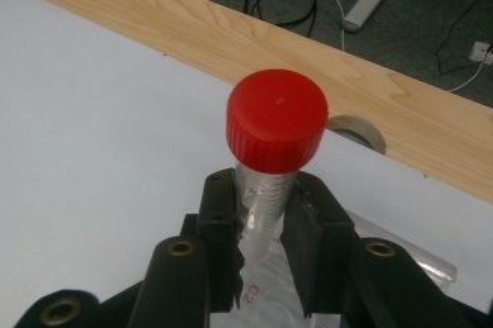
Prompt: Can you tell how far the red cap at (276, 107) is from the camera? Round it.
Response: around 2 in

